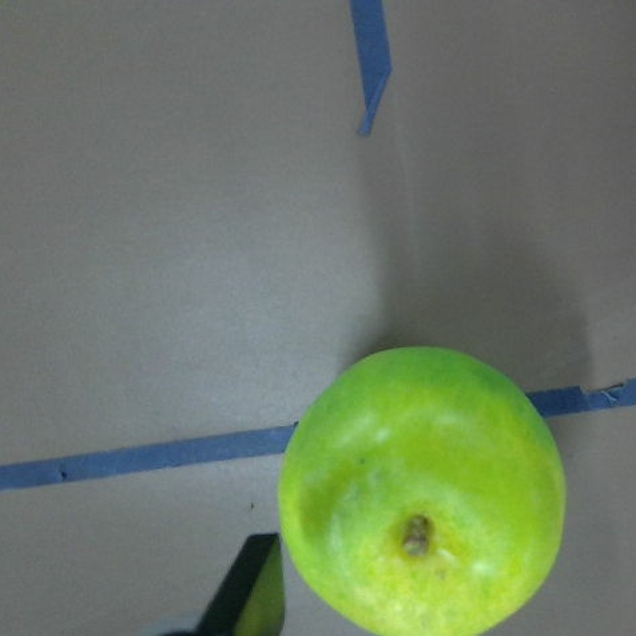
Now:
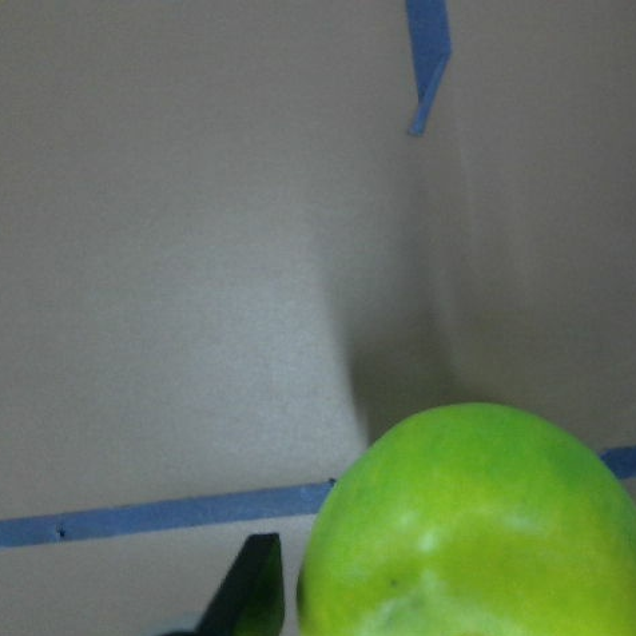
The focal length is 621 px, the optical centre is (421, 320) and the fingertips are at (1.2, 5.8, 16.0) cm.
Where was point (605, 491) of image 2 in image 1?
[519, 398]
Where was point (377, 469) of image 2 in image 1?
[345, 386]
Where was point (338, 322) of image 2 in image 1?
[302, 288]
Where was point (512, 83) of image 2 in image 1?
[440, 95]
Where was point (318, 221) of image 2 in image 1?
[285, 204]
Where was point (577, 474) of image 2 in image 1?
[498, 386]
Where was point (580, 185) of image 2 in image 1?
[497, 177]
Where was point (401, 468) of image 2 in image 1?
[364, 382]
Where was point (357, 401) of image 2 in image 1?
[318, 355]
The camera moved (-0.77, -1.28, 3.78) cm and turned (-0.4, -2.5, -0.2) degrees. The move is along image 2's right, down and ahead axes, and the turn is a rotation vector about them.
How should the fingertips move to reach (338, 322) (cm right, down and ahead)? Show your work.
Same point in image 1: (302, 288)
Lens distortion: small
Corrected for the turn = (302, 288) rotated by (0.4, 2.5, 0.2) degrees = (330, 284)
Shift in y = 284 − 322 = -38 px
Pixels from centre = 284 − 320 = -36 px
Depth = (focal length × move down − pixels from centre × move ahead) / shift = (621 × (-1.28) − (-36) × 3.78) / (-38) = (-794.88 − (-136.08)) / (-38) = -658.8 / (-38) = 17.3 cm
Right of the camera = (x − centre x) × depth / focal length = (338 − 421) × 17.3 / 621 = -2.3 cm
Down from the camera = (y − centre y) × depth / focal length = (322 − 320) × 17.3 / 621 = 0.1 cm
From the fingertips = (right, down, depth) − fingertips = (-2.3, 0.1, 17.3) − (1.2, 5.8, 16.0) = (-3.5, -5.7, 1.3) cm
If I closed now, would that point be between the fingertips? no
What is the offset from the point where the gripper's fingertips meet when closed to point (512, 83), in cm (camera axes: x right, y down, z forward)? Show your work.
Same point in image 1: (440, 95)
Lens distortion: small
Corrected for the turn = (440, 95) rotated by (0.4, 2.5, 0.2) degrees = (468, 90)
Shift in x = 468 − 512 = -44 px
Pixels from centre = 468 − 421 = 47 px
Depth = (focal length × move right − pixels from centre × move ahead) / shift = (621 × (-0.77) − 47 × 3.78) / (-44) = (-478.17 − 177.66) / (-44) = -655.83 / (-44) = 14.9 cm
Right of the camera = (x − centre x) × depth / focal length = (512 − 421) × 14.9 / 621 = 2.2 cm
Down from the camera = (y − centre y) × depth / focal length = (83 − 320) × 14.9 / 621 = -5.7 cm
From the fingertips = (right, down, depth) − fingertips = (2.2, -5.7, 14.9) − (1.2, 5.8, 16.0) = (1.0, -11.5, -1.1) cm
If I closed now, would that point be between the fingertips? no
